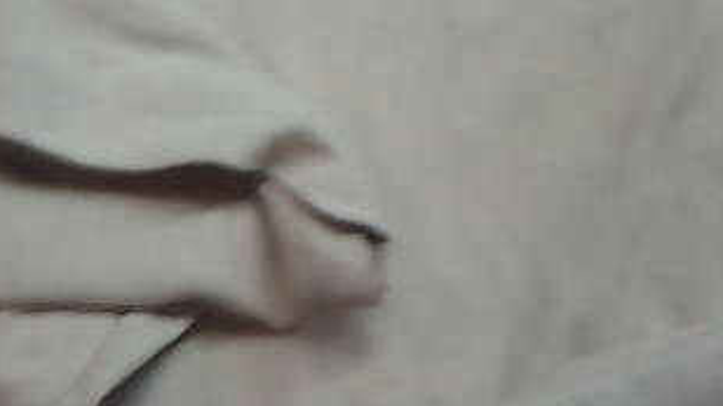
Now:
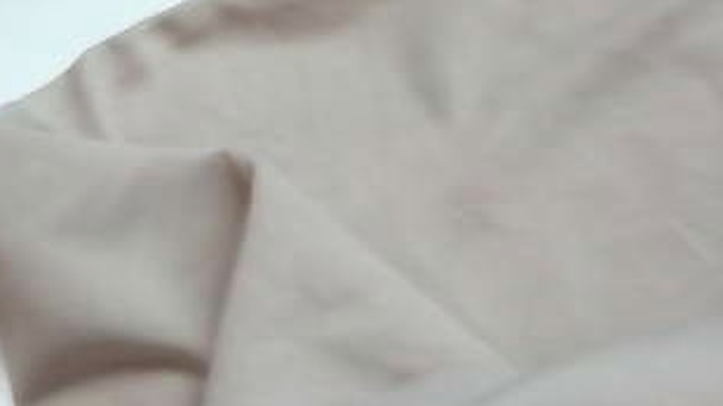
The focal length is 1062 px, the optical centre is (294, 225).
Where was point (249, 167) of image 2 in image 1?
out of view
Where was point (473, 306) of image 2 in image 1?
out of view
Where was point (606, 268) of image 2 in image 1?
out of view
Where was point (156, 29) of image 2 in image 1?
out of view
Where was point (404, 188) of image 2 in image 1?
out of view
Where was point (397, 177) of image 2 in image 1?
out of view
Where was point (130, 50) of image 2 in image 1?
out of view
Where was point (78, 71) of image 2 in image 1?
out of view
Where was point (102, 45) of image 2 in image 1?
out of view
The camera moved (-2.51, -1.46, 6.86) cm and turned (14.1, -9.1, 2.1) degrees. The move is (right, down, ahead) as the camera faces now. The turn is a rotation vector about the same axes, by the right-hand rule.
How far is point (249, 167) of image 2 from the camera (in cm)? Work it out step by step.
In image 1: out of view, so can't triangulate
Depth by eye: about 29.5 cm
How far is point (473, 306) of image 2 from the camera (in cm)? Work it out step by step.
In image 1: out of view, so can't triangulate
Depth by eye: about 28.6 cm
